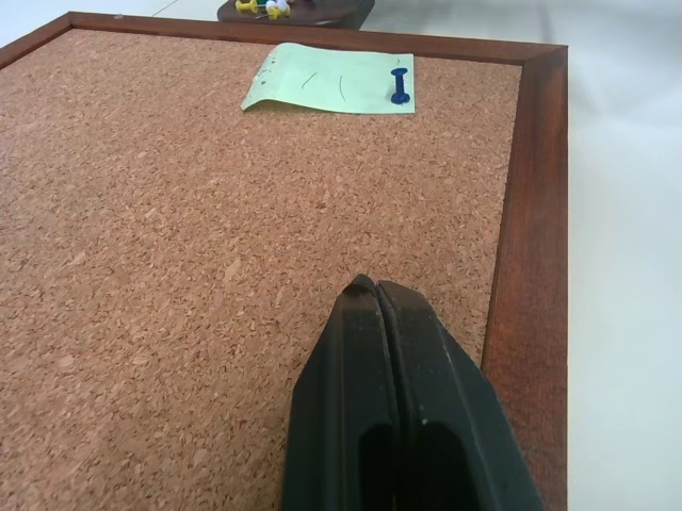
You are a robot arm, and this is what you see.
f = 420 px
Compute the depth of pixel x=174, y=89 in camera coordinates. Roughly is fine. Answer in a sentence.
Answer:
It's 19 cm away.
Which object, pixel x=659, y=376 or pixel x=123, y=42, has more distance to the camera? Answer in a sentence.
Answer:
Pixel x=123, y=42 is further.
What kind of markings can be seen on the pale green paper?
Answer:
A couple of short, thin dark strokes
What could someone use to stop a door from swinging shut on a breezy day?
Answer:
A doorstop or wedge
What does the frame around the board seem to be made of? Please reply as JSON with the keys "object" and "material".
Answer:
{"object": "frame", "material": "wood"}
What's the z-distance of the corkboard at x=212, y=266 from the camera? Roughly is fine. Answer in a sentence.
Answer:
I'd say 12 cm.
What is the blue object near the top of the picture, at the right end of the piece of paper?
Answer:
It is a blue push pin.
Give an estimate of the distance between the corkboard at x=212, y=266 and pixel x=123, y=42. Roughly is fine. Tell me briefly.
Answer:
Straight line: 19 cm.
